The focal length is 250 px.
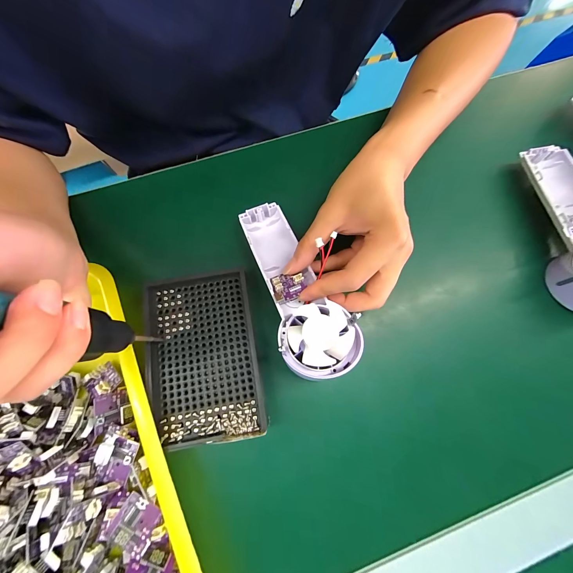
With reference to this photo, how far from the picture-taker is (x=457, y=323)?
37.6cm

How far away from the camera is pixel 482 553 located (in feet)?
1.032

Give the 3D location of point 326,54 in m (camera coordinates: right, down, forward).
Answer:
(0.042, -0.243, 0.262)

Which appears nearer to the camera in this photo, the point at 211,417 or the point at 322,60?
the point at 211,417

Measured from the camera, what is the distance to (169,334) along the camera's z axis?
220mm

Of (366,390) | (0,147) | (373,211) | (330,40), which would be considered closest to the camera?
(373,211)

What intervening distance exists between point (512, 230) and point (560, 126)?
170mm

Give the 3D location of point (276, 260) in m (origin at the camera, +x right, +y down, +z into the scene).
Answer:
(-0.010, -0.025, 0.243)

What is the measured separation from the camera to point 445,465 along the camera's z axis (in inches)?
11.45

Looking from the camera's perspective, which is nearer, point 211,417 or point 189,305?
point 211,417

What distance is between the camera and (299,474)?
1.409 feet

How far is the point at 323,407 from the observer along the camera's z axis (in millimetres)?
476

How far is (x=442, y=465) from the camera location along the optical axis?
294 millimetres

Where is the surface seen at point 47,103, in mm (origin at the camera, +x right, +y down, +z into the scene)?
(-209, -160, 219)

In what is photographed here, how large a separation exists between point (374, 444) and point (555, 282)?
0.306 m

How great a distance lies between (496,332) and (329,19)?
1.237 ft

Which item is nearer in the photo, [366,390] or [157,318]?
[157,318]

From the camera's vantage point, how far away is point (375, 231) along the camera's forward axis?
0.184 meters

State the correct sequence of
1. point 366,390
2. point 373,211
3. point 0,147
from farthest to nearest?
point 366,390 → point 0,147 → point 373,211

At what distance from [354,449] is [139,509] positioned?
1.057 feet

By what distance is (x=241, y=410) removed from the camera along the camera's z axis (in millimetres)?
204

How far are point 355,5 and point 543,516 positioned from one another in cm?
53.5

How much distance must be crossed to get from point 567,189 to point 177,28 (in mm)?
390
